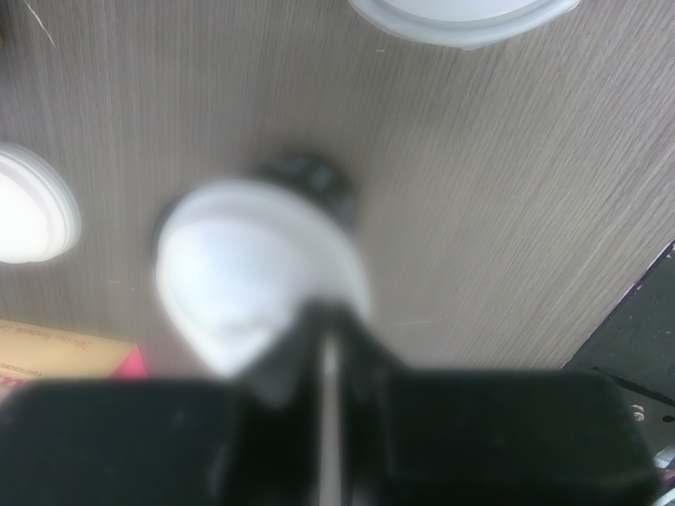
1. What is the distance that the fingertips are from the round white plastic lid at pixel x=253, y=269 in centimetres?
3.0
